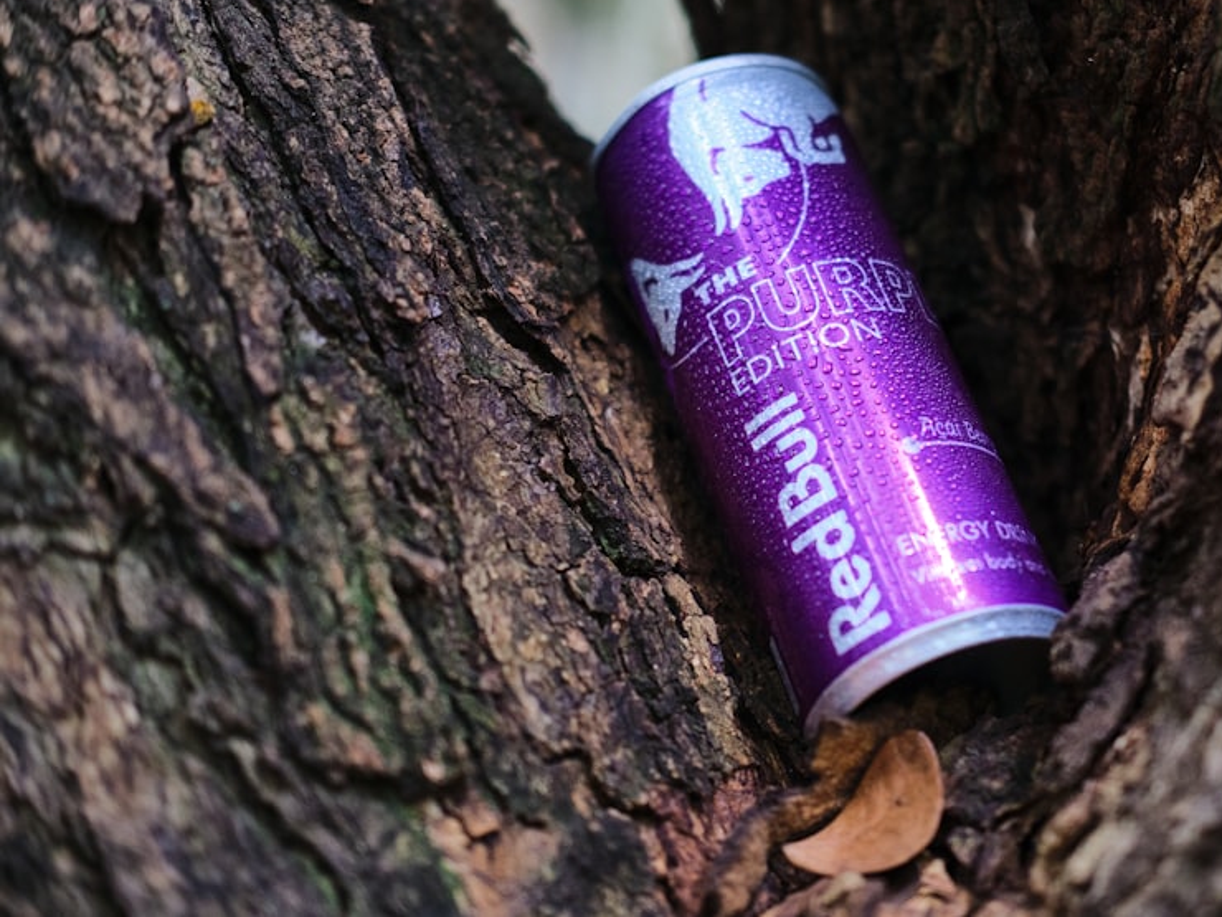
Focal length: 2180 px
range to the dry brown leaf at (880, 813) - 41 cm
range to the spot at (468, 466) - 42 cm
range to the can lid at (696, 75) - 48 cm
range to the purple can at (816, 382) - 44 cm
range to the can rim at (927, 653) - 42 cm
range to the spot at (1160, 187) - 45 cm
